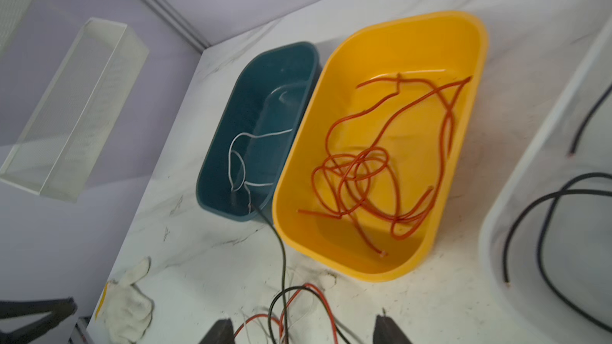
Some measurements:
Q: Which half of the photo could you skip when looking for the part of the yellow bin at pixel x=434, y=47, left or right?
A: Left.
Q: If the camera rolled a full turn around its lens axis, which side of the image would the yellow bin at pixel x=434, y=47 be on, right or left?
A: Right.
